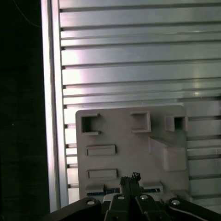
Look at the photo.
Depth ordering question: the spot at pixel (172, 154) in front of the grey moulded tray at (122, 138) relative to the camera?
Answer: yes
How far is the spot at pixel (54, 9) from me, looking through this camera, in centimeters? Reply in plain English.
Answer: The spot at pixel (54, 9) has a depth from the camera of 38.0 cm.
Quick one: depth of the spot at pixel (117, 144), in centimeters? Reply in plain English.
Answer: The depth of the spot at pixel (117, 144) is 35.8 cm.
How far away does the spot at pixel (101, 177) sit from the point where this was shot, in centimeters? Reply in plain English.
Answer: The range from the camera to the spot at pixel (101, 177) is 34.6 cm.
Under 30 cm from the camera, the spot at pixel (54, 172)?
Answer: no
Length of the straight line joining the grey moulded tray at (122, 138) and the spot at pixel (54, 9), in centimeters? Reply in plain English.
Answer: Measured point to point, the grey moulded tray at (122, 138) and the spot at pixel (54, 9) are 29.9 cm apart.
